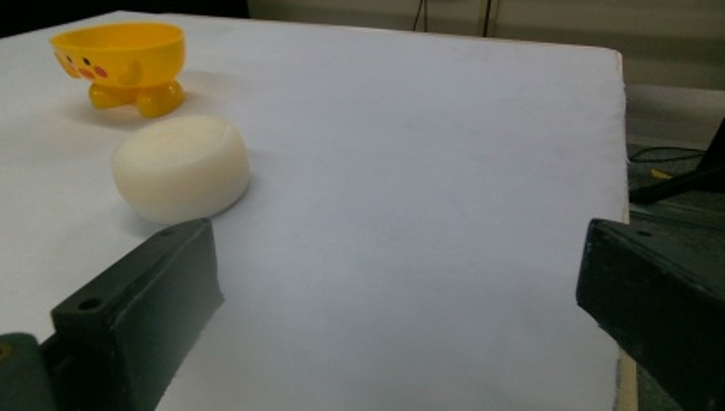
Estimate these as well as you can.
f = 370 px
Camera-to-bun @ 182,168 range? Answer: around 17.4cm
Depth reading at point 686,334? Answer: around 6.2cm
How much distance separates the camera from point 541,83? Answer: around 30.9cm
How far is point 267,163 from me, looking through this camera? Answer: around 23.7cm
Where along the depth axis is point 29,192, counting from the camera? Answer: around 22.9cm
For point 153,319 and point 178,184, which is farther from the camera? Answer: point 178,184
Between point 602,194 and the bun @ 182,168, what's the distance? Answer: around 21.3cm
